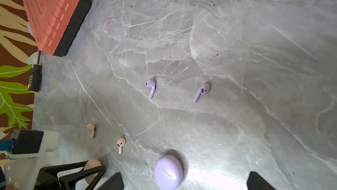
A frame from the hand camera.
measured fingertip distance to the lavender case at [168, 172]: 11.3 cm
the lavender earbuds at [152, 85] left-right relation to gripper: Left
fingers to the lavender earbuds at [152, 85] forward along the tool axis: 16.3 cm
